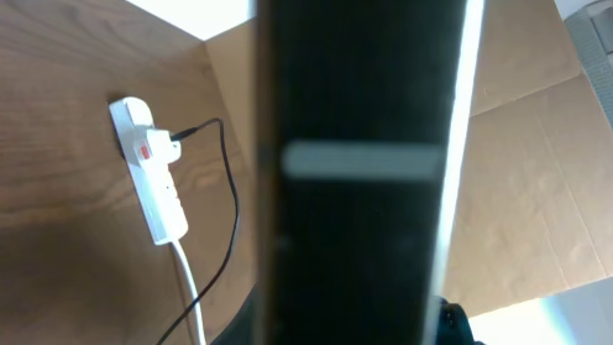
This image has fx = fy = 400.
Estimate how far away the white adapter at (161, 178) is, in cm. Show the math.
Real size ≈ 20.4 cm
Opposite edges: (134, 97), (181, 235)
Apparent size = √((181 − 134)² + (235 − 97)²) = 146 px
Distance from the camera = focal length × real size / apparent size = 400 × 20.4 / 146 = 55.9 cm
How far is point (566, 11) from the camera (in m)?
2.785
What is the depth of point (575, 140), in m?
0.828
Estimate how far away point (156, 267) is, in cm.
52.5
